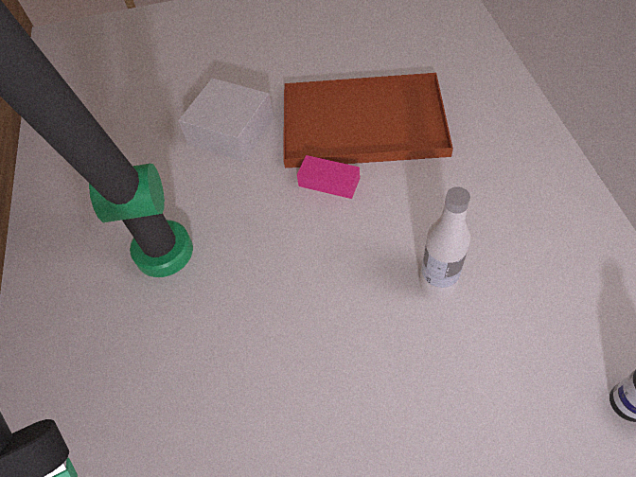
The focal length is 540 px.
the box seen at <227, 119> distance from lens ... 101.2 centimeters
the box seen at <227, 119> → the bottle seen at <446, 247> length ... 50.5 centimeters
viewer distance to point <234, 306> ... 87.3 centimeters
point <309, 33> distance from viewpoint ... 124.3 centimeters
